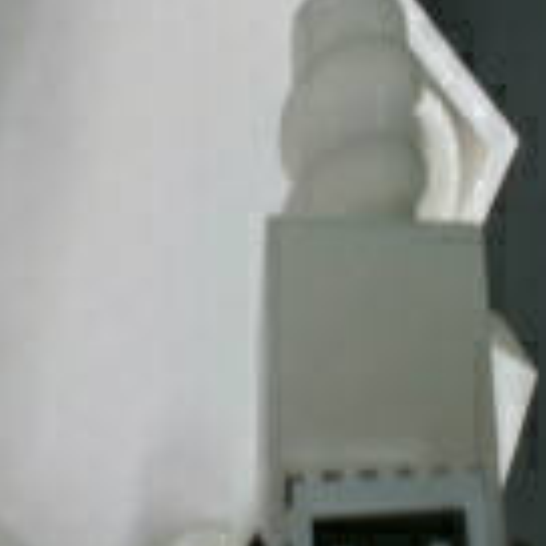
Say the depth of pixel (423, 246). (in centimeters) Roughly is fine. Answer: 8 cm.
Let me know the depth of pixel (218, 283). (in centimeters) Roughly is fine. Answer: 22 cm.
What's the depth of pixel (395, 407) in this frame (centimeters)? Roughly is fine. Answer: 8 cm.
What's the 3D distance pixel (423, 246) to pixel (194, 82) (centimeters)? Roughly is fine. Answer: 13 cm.
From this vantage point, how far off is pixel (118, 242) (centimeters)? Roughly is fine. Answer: 21 cm.
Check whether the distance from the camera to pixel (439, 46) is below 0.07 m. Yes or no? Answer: No.
